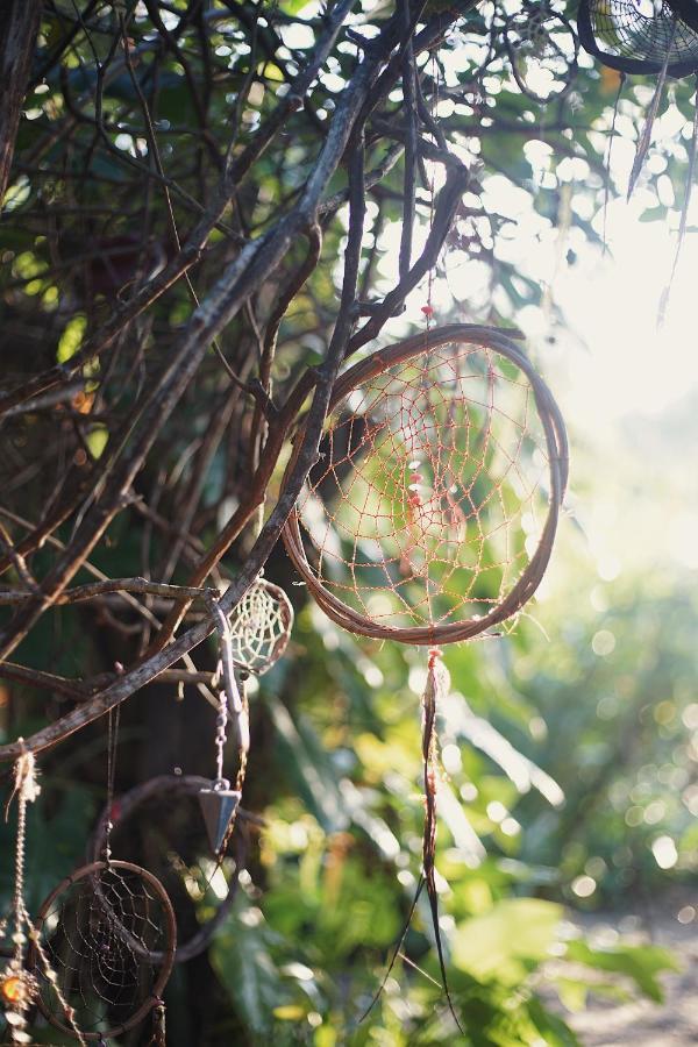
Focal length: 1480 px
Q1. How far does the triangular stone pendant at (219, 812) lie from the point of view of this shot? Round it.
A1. That's 134 centimetres.

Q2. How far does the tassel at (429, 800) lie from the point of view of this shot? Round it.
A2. That's 138 centimetres.

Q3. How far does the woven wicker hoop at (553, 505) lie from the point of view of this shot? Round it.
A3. That's 131 centimetres.

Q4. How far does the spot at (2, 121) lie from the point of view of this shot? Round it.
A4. That's 142 centimetres.

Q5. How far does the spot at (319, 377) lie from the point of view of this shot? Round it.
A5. That's 134 centimetres.

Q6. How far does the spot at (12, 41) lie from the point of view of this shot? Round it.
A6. That's 142 centimetres.

